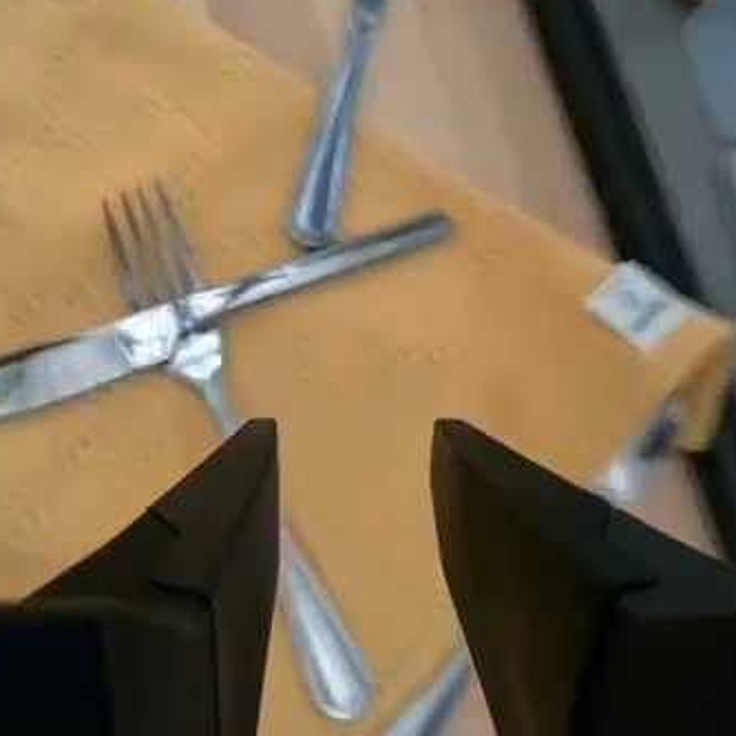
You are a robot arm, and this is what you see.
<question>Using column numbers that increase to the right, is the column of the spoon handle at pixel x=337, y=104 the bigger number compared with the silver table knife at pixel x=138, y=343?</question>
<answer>Yes</answer>
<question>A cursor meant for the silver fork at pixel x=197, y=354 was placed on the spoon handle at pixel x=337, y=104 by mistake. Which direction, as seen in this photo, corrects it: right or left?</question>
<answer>Left</answer>
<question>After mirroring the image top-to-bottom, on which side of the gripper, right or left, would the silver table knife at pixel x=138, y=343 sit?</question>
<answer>Left</answer>
